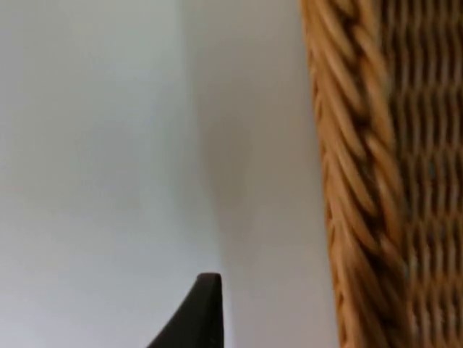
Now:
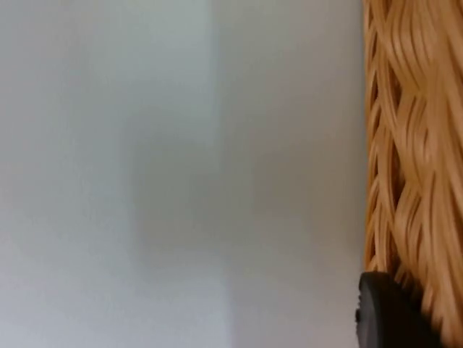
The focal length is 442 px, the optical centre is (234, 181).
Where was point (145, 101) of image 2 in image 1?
[133, 93]
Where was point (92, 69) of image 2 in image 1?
[91, 68]
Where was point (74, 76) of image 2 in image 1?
[77, 73]
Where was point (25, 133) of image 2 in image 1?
[38, 118]
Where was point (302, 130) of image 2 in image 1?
[262, 119]
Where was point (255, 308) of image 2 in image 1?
[225, 266]
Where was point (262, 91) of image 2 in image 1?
[229, 87]
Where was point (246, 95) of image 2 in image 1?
[215, 90]
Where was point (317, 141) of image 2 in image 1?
[274, 127]
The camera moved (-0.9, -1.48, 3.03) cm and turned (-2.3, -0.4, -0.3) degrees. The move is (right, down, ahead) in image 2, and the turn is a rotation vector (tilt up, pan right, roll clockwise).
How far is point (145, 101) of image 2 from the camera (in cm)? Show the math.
Match in image 1: (133, 93)
Lens distortion: small
With the camera's turn undone = (133, 93) rotated by (2.3, 0.4, 0.3) degrees = (136, 74)
Shift in y = 74 - 101 = -27 px
Pixels from centre = 74 - 181 = -107 px
Depth = (focal length * move down - pixels from centre * move ahead) / shift = (442 * (-1.48) - (-107) * 3.03) / (-27) = (-654.16 - (-324.21)) / (-27) = -329.95 / (-27) = 12.2 cm
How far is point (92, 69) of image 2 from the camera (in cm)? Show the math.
Match in image 1: (91, 68)
Lens distortion: small
With the camera's turn undone = (91, 68) rotated by (2.3, 0.4, 0.3) degrees = (93, 48)
Shift in y = 48 - 69 = -21 px
Pixels from centre = 48 - 181 = -133 px
Depth = (focal length * move down - pixels from centre * move ahead) / shift = (442 * (-1.48) - (-133) * 3.03) / (-21) = (-654.16 - (-402.99)) / (-21) = -251.17 / (-21) = 12.0 cm
